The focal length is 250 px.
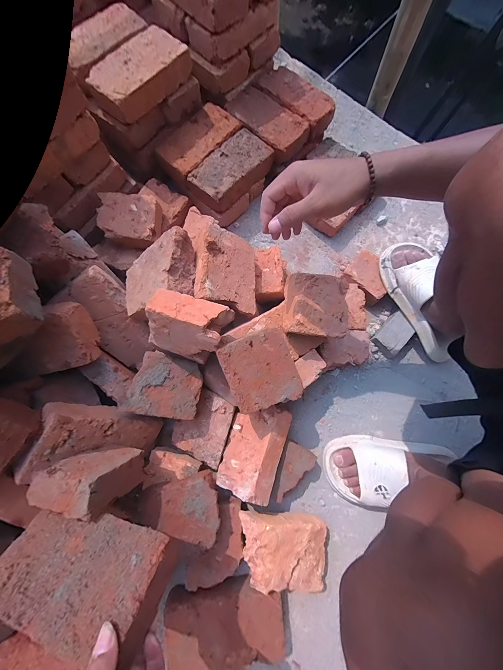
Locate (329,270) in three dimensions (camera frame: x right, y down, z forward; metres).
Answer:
(0.189, -0.156, 0.609)

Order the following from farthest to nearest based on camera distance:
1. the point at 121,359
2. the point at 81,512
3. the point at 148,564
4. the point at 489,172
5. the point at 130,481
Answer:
the point at 121,359 > the point at 130,481 > the point at 81,512 > the point at 148,564 > the point at 489,172

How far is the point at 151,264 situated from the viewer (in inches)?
16.53

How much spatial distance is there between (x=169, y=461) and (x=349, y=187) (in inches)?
20.22

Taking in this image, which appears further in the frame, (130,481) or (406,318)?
(406,318)

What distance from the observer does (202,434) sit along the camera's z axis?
47.3 centimetres

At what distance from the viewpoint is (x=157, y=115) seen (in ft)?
1.780

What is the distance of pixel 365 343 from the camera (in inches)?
20.23

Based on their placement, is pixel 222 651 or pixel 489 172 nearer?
pixel 489 172

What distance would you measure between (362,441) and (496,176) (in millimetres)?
460

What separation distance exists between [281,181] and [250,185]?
1.162ft

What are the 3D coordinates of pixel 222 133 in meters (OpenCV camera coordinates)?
(-0.068, -0.470, 0.584)

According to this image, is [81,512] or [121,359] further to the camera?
[121,359]

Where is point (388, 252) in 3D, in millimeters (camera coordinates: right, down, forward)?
(289, -175, 529)

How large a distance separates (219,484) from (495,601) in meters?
0.378

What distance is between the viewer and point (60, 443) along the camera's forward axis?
35.8 cm

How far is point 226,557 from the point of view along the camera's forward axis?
1.430 ft

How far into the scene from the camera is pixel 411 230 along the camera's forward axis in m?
0.625

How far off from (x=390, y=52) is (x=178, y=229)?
1.001m

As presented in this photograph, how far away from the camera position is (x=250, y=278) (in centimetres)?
45.0

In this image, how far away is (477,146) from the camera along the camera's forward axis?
0.243 meters

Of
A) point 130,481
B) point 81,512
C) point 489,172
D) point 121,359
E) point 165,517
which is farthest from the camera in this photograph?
point 121,359

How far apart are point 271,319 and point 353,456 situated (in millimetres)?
309
